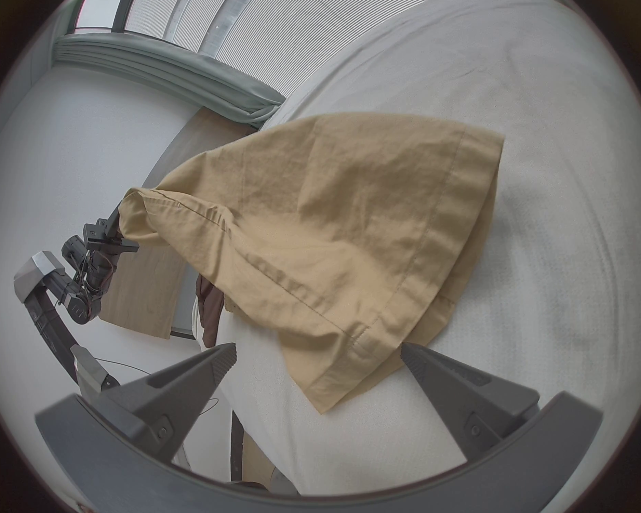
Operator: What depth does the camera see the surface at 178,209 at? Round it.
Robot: about 18 centimetres
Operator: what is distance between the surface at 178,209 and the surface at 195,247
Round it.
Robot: about 6 centimetres
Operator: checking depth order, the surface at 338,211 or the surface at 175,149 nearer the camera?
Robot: the surface at 338,211
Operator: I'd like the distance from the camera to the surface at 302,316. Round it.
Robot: about 11 centimetres
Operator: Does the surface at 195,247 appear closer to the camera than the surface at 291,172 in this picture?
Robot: no
